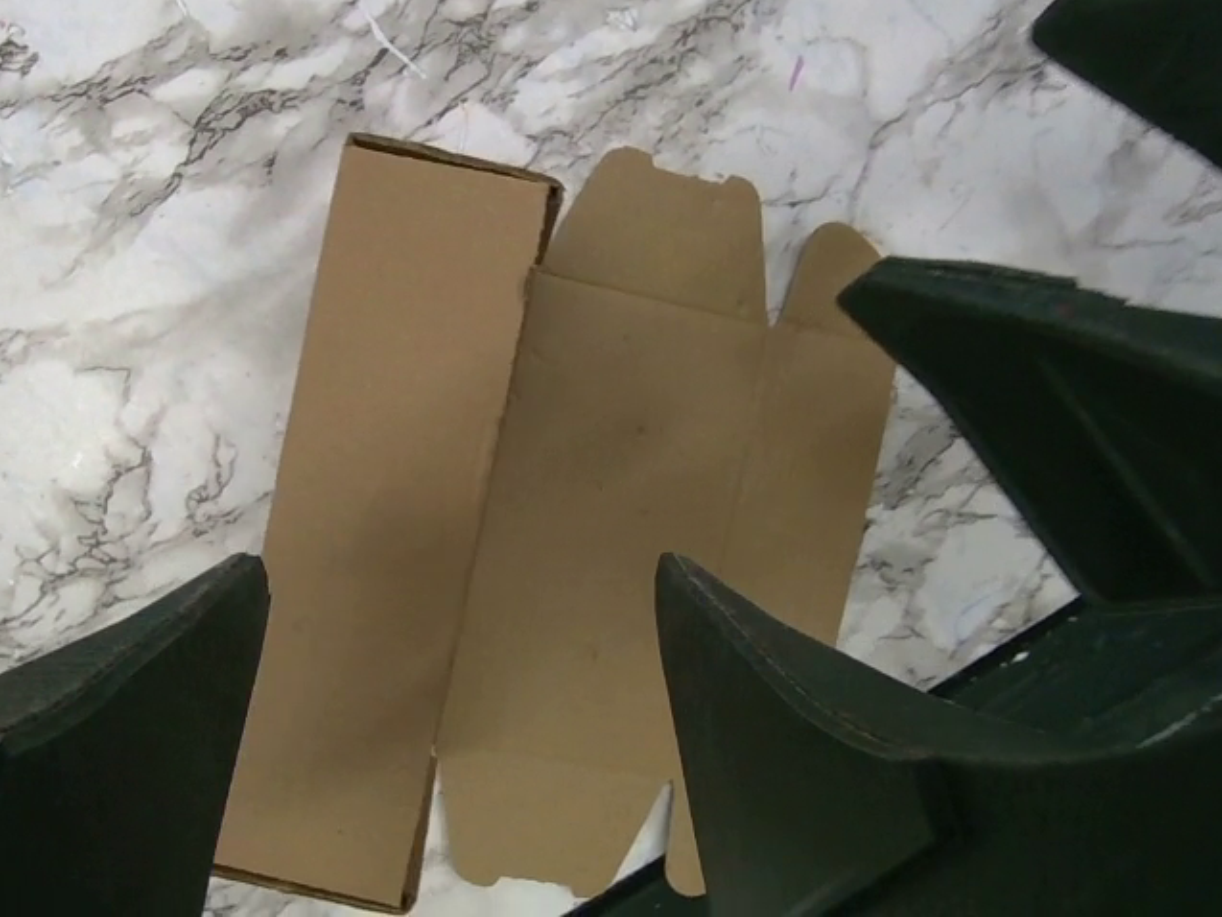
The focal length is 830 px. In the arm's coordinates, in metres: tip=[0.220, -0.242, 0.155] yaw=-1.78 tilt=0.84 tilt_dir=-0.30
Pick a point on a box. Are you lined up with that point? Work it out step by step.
Box: pixel (566, 419)
Spot straight below the gripper: (444, 540)
Error right in the picture ≈ 0.049 m
Error up in the picture ≈ 0.030 m
Picture right, in the arm's axes = (cos(yaw), sin(yaw)) = (cos(-1.78), sin(-1.78)) = (-0.208, -0.978)
Picture up, in the arm's axes = (-sin(yaw), cos(yaw)) = (0.978, -0.208)
Move = error right · picture right + error up · picture up = 0.049 · (-0.208, -0.978) + 0.030 · (0.978, -0.208) = (0.019, -0.054) m
Goal = tip + move = (0.220, -0.242) + (0.019, -0.054) = (0.239, -0.296) m
Length of the move = √(0.019² + (-0.054)²) = 0.057 m
Lined up (within 0.02 m)? 0.057 ≥ 0.02, so no
